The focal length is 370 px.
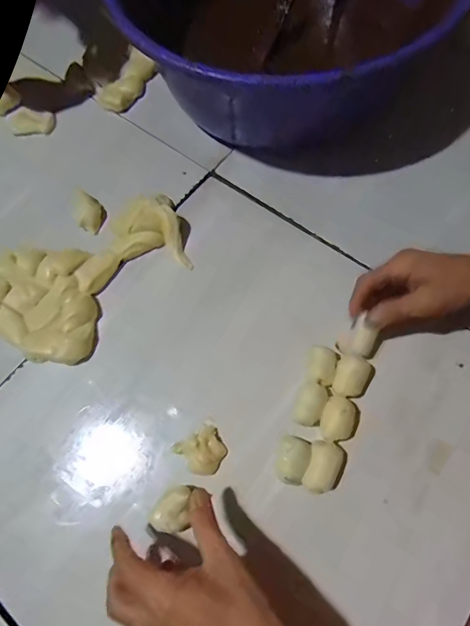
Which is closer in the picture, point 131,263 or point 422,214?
point 131,263

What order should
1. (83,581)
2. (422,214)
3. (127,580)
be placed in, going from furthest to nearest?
(422,214)
(83,581)
(127,580)

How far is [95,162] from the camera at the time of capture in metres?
0.55

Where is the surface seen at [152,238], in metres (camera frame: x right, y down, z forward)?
(-0.102, -0.093, 0.463)

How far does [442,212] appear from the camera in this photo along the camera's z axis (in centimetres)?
53.7

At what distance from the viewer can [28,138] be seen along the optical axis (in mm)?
557

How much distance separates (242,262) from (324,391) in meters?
0.19

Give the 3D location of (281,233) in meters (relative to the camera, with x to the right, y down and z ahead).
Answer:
(0.058, -0.098, 0.454)

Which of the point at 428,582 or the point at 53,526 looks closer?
the point at 428,582

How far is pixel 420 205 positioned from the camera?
542 mm

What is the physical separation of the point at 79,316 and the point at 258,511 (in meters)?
0.30

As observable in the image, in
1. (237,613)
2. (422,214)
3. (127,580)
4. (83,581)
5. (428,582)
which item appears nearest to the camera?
(237,613)

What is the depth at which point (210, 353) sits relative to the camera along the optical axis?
0.48m

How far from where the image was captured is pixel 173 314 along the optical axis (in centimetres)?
48.0

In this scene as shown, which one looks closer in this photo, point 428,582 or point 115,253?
point 428,582

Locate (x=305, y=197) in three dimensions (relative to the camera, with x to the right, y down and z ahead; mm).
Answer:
(120, -195, 622)

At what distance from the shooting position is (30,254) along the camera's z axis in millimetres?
465

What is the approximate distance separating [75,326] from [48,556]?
9.79 inches

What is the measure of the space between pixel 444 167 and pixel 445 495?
1.388ft

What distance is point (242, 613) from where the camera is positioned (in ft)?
0.81

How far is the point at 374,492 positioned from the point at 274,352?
0.638 ft

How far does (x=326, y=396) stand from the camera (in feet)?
1.22

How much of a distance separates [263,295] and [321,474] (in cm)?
22.0
